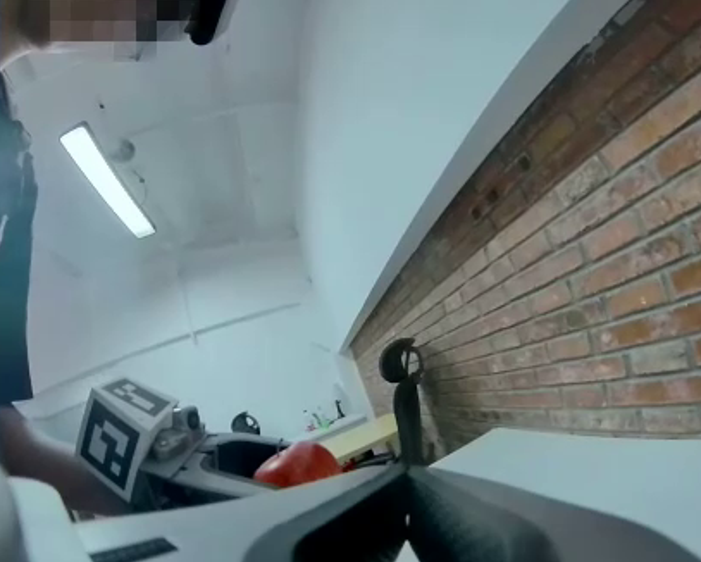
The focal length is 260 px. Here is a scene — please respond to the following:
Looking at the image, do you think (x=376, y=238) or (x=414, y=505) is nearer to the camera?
(x=414, y=505)

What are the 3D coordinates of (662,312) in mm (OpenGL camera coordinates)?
(477, -17, -227)

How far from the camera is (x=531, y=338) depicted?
512 mm

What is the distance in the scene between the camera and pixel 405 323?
3.986 feet

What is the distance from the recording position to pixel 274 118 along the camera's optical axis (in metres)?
2.060

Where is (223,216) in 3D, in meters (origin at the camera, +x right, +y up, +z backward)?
(-1.379, 0.720, -2.886)

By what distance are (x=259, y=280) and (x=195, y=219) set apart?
3.076 feet

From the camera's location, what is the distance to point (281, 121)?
211.5cm

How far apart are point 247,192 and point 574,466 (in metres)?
3.086

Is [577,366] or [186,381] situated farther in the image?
[186,381]

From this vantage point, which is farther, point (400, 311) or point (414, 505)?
point (400, 311)

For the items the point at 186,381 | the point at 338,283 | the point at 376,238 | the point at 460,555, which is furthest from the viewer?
the point at 186,381

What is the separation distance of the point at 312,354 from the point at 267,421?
0.807 meters

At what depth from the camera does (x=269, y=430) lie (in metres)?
2.294

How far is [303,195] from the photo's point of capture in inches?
93.30

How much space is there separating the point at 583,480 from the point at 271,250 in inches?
130.57

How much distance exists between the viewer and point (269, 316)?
2841 mm

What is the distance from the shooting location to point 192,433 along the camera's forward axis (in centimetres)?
21.6

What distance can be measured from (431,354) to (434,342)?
0.076 metres

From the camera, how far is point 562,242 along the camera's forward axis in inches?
16.30

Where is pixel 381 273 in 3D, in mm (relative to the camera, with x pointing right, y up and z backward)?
(118, 32, -1027)

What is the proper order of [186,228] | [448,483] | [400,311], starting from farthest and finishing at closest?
1. [186,228]
2. [400,311]
3. [448,483]

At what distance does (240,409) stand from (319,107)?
8.280 feet
